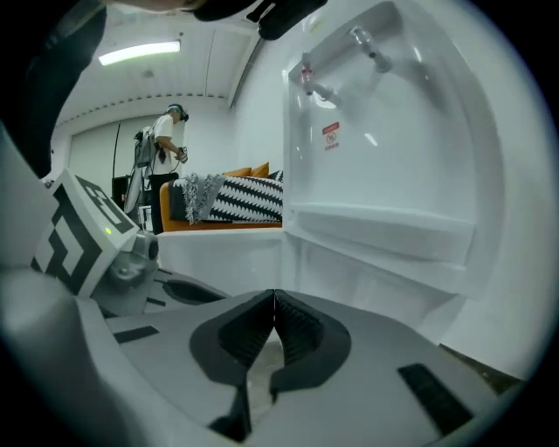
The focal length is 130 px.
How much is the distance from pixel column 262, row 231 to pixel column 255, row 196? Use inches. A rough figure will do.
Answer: 13 inches
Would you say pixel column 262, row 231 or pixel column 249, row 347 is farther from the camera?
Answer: pixel column 262, row 231
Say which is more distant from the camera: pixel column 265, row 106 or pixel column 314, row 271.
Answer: pixel column 265, row 106
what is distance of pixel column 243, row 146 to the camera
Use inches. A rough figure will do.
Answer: 68 inches
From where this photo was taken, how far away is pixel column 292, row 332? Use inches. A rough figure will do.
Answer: 3 inches
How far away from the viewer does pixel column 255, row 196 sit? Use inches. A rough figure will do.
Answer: 22 inches
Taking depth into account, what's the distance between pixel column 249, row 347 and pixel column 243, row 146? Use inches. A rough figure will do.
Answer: 84 inches
